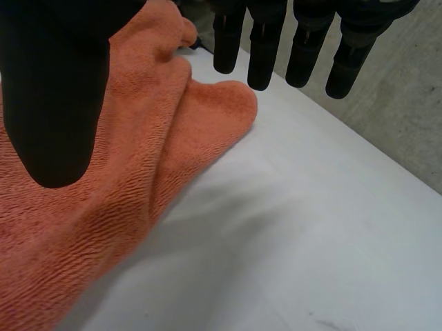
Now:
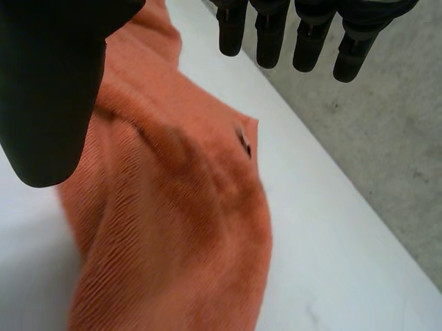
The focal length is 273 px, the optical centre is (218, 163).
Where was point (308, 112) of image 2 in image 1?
[420, 165]
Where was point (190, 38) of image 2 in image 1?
[292, 117]
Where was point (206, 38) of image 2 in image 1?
[301, 111]
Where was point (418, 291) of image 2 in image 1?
out of view
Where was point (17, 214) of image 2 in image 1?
out of view
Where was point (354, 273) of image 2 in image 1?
out of view
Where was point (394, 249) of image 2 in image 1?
out of view
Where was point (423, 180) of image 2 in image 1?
out of view
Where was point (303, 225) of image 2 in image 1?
out of view
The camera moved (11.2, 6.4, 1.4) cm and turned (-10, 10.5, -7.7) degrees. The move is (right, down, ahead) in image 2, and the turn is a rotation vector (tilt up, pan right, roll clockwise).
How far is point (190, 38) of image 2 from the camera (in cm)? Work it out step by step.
Same point in image 1: (292, 117)
Lens distortion: small
With the camera's turn undone = (292, 117) rotated by (10, -10.5, 7.7) degrees = (251, 76)
Parallax in x = 251 − 190 = 61 px
Pixels from centre = 251 − 218 = 33 px
Depth = (focal length × move right − pixels from centre × move ahead) / parallax = (273 × 11.2 − 33 × 1.4) / 61 = (3057.6 − 46.2) / 61 = 3011.4 / 61 = 49.4 cm
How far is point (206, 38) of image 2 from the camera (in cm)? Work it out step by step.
Same point in image 1: (301, 111)
Lens distortion: small
With the camera's turn undone = (301, 111) rotated by (10, -10.5, 7.7) degrees = (261, 71)
Parallax in x = 261 − 206 = 55 px
Pixels from centre = 261 − 218 = 43 px
Depth = (focal length × move right − pixels from centre × move ahead) / parallax = (273 × 11.2 − 43 × 1.4) / 55 = (3057.6 − 60.2) / 55 = 2997.4 / 55 = 54.5 cm
